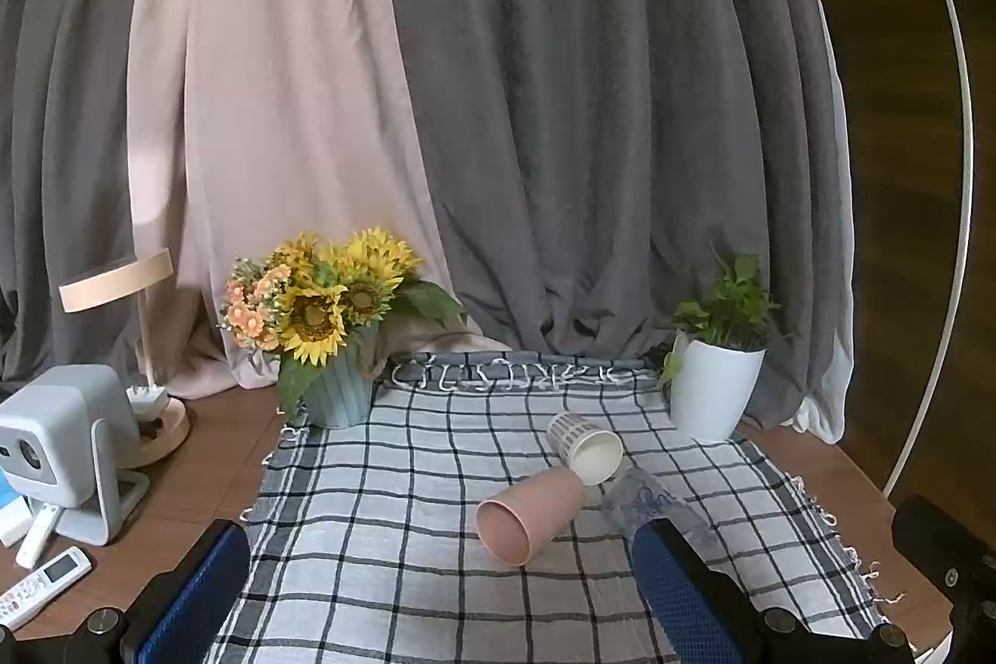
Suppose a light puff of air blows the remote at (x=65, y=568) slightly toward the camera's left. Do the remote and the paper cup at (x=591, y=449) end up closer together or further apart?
further apart
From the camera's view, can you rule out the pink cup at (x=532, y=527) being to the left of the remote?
yes
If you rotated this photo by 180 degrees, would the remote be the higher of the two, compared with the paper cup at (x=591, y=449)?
yes
